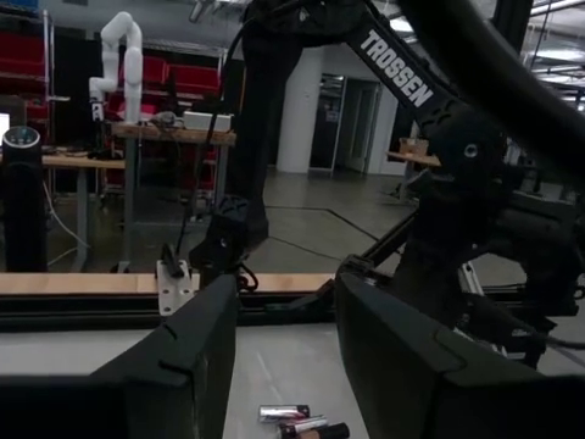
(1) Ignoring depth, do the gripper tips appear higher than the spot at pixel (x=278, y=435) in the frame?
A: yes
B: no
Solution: A
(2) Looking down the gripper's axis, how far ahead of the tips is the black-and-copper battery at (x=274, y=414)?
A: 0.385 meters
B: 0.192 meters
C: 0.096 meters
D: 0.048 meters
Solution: B
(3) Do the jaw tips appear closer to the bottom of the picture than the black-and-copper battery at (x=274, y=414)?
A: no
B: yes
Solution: A
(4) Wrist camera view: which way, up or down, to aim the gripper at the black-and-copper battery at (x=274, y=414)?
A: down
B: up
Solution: A
